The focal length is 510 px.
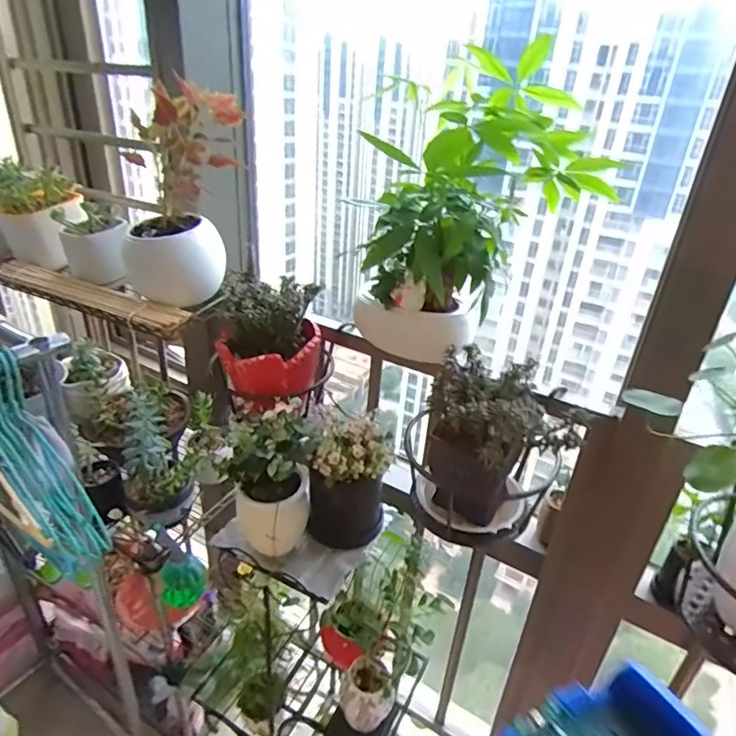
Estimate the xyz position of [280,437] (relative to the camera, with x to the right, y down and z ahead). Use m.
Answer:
(-0.129, 0.102, 0.758)

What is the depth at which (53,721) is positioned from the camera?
141.7 cm

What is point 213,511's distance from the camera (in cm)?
109.1

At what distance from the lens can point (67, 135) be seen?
4.069 feet

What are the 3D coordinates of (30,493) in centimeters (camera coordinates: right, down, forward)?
(-51.4, 19.1, 78.3)

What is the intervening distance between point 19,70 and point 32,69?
0.031m

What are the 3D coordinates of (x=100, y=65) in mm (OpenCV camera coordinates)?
(-594, -673, 1143)

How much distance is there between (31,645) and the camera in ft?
4.647

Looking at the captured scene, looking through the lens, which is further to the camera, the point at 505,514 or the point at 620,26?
the point at 620,26

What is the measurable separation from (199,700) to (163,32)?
139.9 centimetres

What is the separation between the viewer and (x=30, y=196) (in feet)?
3.317

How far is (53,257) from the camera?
1.037 metres

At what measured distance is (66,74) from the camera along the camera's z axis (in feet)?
3.871

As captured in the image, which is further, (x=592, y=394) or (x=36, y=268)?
(x=36, y=268)

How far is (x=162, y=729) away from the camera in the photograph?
1.307 meters

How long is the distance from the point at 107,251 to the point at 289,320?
0.485 m

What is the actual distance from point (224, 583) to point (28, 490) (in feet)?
2.695

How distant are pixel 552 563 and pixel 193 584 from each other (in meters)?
0.678

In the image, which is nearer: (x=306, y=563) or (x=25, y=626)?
(x=306, y=563)

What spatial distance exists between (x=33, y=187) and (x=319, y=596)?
0.941 meters

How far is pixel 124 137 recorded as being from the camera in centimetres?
124.6

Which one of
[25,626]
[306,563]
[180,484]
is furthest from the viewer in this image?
[25,626]

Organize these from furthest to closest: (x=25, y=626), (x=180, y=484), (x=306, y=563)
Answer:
1. (x=25, y=626)
2. (x=180, y=484)
3. (x=306, y=563)
